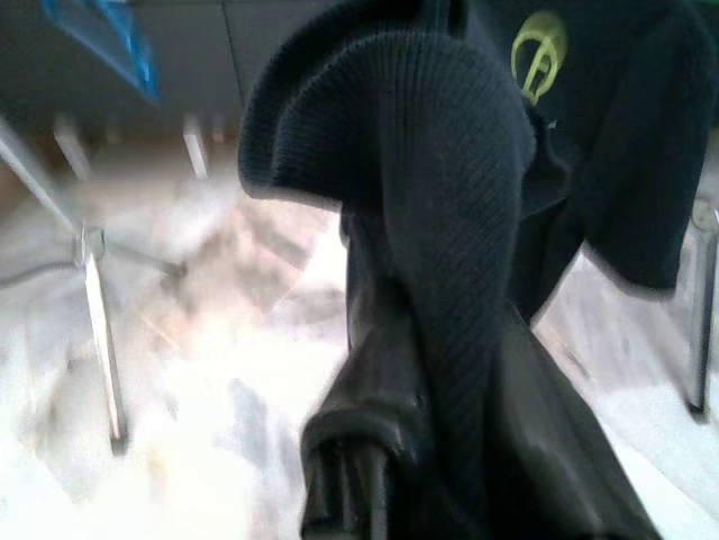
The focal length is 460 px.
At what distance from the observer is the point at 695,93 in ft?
1.26

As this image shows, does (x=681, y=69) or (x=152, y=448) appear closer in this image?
(x=681, y=69)

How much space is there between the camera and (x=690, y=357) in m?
0.87

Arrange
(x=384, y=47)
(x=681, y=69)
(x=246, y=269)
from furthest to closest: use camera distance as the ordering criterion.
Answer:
(x=246, y=269), (x=681, y=69), (x=384, y=47)

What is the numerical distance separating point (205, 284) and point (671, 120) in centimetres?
101.7

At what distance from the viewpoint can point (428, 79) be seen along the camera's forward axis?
2.40 inches

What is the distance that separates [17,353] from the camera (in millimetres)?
1005

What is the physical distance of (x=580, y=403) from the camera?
61mm

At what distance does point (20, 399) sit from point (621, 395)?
1.22 meters

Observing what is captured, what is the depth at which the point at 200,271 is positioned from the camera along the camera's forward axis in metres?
1.18

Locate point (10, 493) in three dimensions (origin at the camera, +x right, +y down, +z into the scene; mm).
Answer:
(-615, 402, 797)

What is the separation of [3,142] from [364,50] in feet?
2.52

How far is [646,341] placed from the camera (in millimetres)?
976

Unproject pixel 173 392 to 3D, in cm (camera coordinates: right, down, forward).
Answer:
(-38.2, 26.1, 92.8)

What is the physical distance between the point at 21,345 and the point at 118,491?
46.2 cm

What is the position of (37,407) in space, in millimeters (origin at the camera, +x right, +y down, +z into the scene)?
(-650, 288, 909)

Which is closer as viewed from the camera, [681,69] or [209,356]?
[681,69]

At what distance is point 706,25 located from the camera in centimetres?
36.5

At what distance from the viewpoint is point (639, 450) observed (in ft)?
2.69

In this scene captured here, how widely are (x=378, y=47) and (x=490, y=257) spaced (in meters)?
0.03

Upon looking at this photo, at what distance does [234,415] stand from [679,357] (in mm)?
929

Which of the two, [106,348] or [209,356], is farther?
[209,356]

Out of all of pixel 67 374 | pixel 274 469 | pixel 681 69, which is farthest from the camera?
pixel 67 374
